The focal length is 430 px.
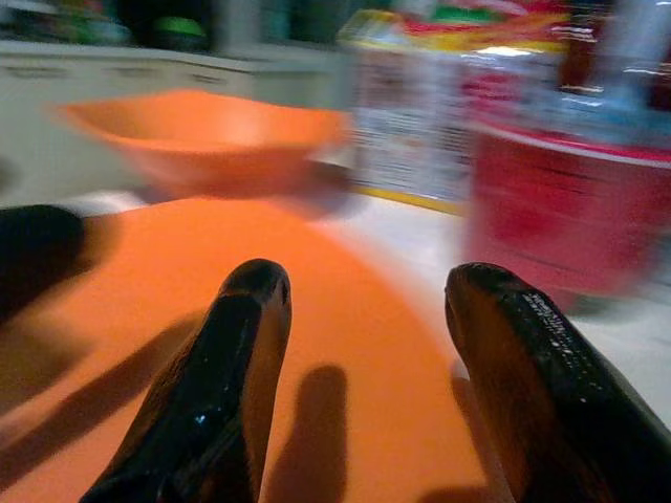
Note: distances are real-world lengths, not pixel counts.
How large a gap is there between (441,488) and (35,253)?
0.115 m

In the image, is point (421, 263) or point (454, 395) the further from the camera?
point (421, 263)

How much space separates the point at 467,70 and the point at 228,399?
29.3cm

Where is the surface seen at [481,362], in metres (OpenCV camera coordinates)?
(0.030, 0.023, 0.085)

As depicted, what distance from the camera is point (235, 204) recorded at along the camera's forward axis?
0.260 m

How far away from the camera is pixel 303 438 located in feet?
0.417

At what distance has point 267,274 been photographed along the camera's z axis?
0.297 ft

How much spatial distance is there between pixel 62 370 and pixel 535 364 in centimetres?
15.5

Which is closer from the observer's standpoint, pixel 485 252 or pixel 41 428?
pixel 41 428

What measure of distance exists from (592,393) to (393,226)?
24.7 centimetres

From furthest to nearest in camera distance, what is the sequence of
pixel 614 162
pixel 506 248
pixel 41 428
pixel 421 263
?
pixel 421 263 → pixel 506 248 → pixel 614 162 → pixel 41 428

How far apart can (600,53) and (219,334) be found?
0.296 metres

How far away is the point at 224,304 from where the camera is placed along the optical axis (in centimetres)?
7.5

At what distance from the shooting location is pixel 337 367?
0.155 metres

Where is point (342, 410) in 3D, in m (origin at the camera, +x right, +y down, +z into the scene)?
(0.003, 0.053, 0.137)

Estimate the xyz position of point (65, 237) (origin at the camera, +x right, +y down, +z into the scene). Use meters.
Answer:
(-0.067, -0.002, 0.106)

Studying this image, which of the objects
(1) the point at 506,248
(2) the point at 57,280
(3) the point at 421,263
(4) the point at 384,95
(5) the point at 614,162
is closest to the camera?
(2) the point at 57,280

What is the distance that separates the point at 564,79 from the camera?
0.276 metres

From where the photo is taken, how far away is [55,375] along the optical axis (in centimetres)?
14.7

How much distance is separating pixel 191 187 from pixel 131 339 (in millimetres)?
118

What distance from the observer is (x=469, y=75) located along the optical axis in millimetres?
291

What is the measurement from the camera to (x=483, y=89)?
28.9 centimetres

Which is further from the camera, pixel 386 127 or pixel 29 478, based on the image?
pixel 386 127
